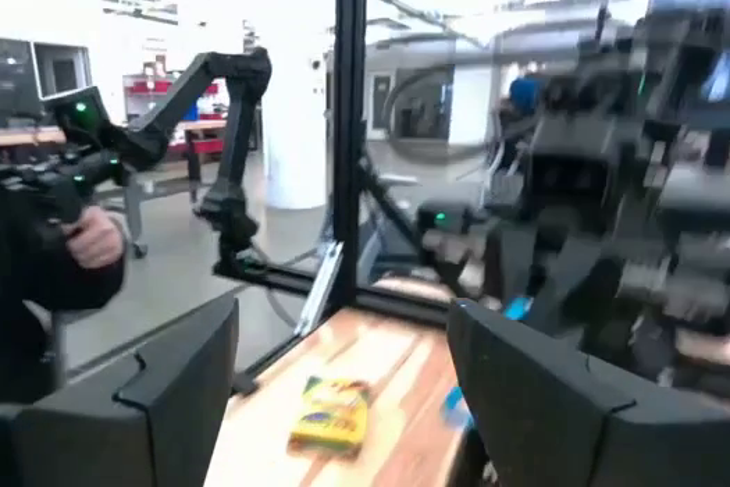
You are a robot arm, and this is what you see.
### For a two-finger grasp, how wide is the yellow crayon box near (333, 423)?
approximately 67 millimeters

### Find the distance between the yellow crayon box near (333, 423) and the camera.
approximately 452 millimeters

